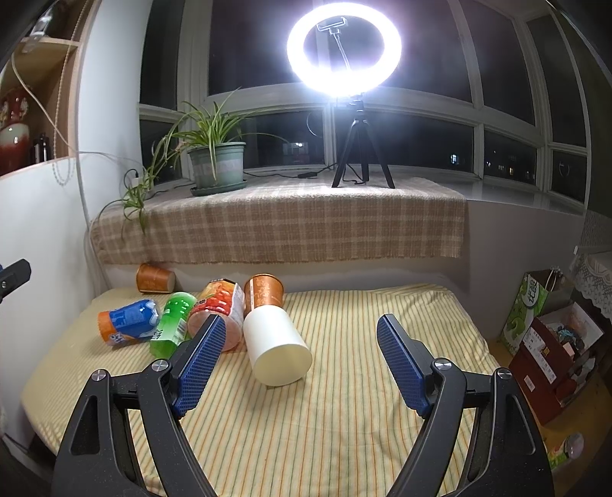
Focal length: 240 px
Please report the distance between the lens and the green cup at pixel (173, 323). The green cup at pixel (173, 323) sits about 29.8 centimeters away.
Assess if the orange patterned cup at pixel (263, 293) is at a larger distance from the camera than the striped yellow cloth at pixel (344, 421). Yes.
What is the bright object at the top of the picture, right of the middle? It is a lit ring light on a black tripod.
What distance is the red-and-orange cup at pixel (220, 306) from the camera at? It's roughly 30.0 centimeters from the lens.
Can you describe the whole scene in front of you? I'm facing a surface covered with a striped cloth, with several cups and containers grouped on its left side. Behind it is a window ledge draped in plaid fabric, and the windows look out on darkness. My two gripper fingers reach in from the bottom of the view.
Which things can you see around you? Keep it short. Cups, a green container, a potted plant, a ring light, a tripod, boxes and windows.
